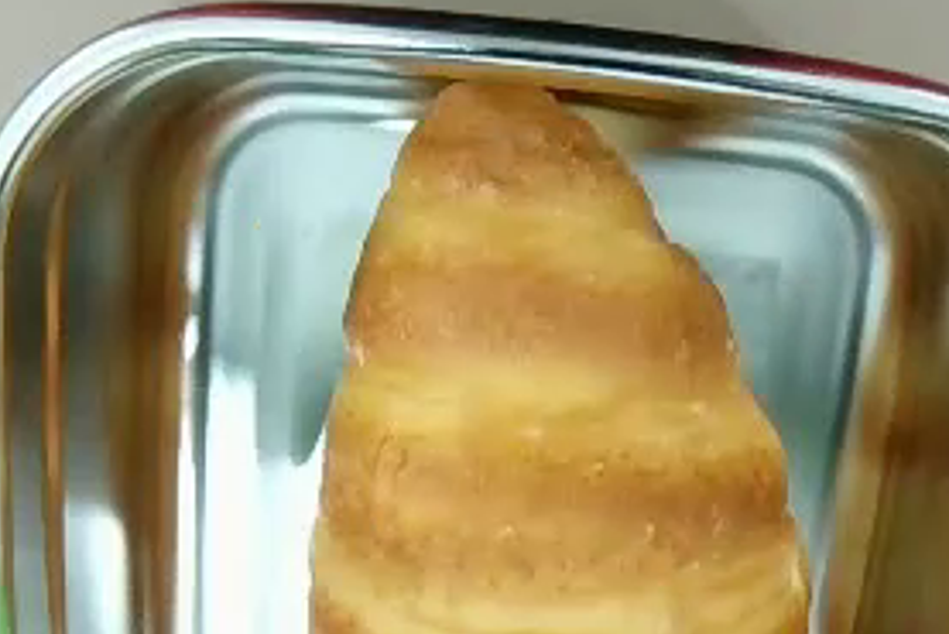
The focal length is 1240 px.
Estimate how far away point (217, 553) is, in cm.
19.0
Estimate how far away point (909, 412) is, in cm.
17.5
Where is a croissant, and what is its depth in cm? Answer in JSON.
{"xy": [560, 594], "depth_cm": 14.0}
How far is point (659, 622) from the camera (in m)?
0.14
